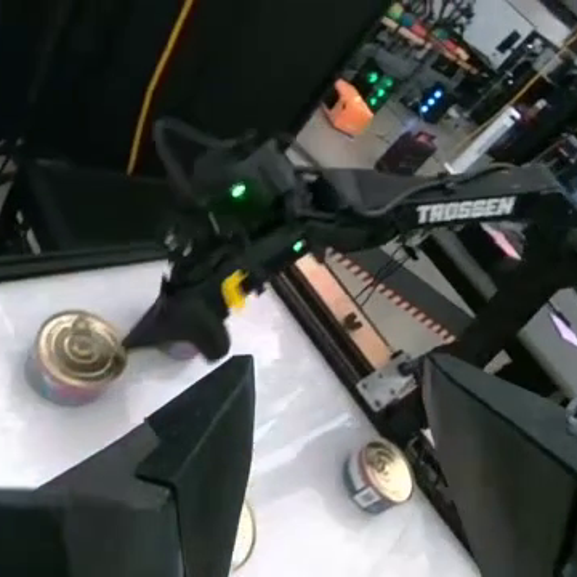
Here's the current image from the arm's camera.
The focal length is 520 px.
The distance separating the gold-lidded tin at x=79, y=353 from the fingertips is 0.431 m.
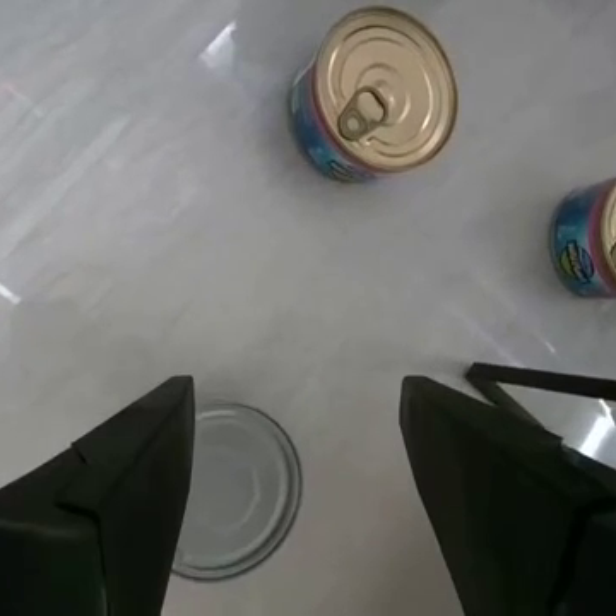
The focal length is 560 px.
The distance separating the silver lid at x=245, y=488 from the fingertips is 0.174 m.
